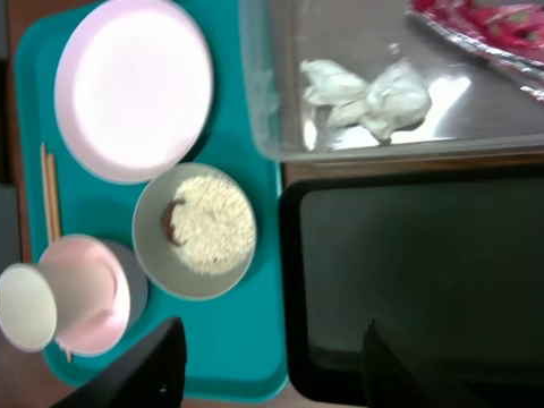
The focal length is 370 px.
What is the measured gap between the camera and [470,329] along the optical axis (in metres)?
0.30

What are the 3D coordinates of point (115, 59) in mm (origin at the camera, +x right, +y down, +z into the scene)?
(-164, -151, 381)

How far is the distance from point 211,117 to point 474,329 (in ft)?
0.98

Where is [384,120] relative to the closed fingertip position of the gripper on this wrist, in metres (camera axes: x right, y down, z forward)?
(0.086, -0.098, 0.184)

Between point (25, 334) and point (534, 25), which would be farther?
point (25, 334)

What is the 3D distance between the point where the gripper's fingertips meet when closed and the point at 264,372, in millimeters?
293

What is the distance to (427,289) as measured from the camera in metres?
0.31

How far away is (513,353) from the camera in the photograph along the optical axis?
0.29m

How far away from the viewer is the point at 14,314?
1.095ft

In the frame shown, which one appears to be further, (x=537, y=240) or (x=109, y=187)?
(x=109, y=187)

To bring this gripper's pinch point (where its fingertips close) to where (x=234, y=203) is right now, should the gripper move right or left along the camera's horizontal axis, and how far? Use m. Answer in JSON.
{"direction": "left", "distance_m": 0.036}

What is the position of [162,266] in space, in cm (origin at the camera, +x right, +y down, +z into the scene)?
(-10.2, 5.9, 34.4)

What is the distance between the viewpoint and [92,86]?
391 millimetres

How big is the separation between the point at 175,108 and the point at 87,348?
257mm

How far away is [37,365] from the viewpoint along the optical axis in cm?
44.9

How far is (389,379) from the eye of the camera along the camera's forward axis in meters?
0.07

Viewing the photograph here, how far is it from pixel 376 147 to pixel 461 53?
9.9 centimetres

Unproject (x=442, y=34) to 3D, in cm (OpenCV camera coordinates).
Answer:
(12.7, -12.7, 27.2)

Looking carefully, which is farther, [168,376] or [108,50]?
[108,50]

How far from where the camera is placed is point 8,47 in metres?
0.44

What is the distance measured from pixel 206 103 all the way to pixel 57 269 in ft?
0.68

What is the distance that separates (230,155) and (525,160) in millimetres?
249

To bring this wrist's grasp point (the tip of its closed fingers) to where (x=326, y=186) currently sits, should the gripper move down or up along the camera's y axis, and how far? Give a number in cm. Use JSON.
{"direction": "up", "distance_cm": 5.0}

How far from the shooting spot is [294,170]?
339 mm

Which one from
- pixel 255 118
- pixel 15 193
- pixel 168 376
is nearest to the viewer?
pixel 168 376

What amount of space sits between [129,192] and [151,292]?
0.362ft

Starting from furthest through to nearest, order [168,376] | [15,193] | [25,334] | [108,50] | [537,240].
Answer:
[15,193]
[108,50]
[25,334]
[537,240]
[168,376]
